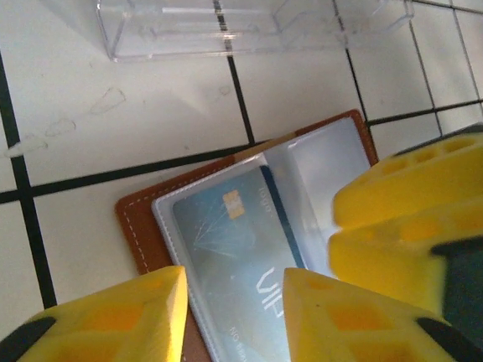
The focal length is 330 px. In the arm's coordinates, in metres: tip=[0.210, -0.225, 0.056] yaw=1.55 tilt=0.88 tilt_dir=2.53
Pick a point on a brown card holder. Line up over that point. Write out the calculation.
Brown card holder: pixel (140, 227)
Spot straight below the gripper: (166, 271)
Error right in the picture ≈ -0.013 m
Error up in the picture ≈ 0.018 m
Picture right, in the arm's axes = (cos(yaw), sin(yaw)) = (cos(1.55), sin(1.55)) = (0.021, 1.000)
Picture up, in the arm's axes = (-sin(yaw), cos(yaw)) = (-1.000, 0.021)
Move = error right × picture right + error up × picture up = -0.013 × (0.021, 1.000) + 0.018 × (-1.000, 0.021) = (-0.018, -0.013) m
Target = tip + move = (0.210, -0.225) + (-0.018, -0.013) = (0.192, -0.238) m
Distance to move = √((-0.018)² + (-0.013)²) = 0.022 m
Lined up before moving (within 0.02 m)? 0.022 ≥ 0.02, so no
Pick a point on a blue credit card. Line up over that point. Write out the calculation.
Blue credit card: pixel (233, 225)
Spot straight below the gripper: (166, 271)
Error right in the picture ≈ 0.025 m
Error up in the picture ≈ 0.019 m
Picture right, in the arm's axes = (cos(yaw), sin(yaw)) = (cos(1.55), sin(1.55)) = (0.021, 1.000)
Picture up, in the arm's axes = (-sin(yaw), cos(yaw)) = (-1.000, 0.021)
Move = error right × picture right + error up × picture up = 0.025 × (0.021, 1.000) + 0.019 × (-1.000, 0.021) = (-0.018, 0.025) m
Target = tip + move = (0.210, -0.225) + (-0.018, 0.025) = (0.192, -0.200) m
Distance to move = √((-0.018)² + 0.025²) = 0.031 m
Lined up before moving (within 0.02 m)? 0.031 ≥ 0.02, so no
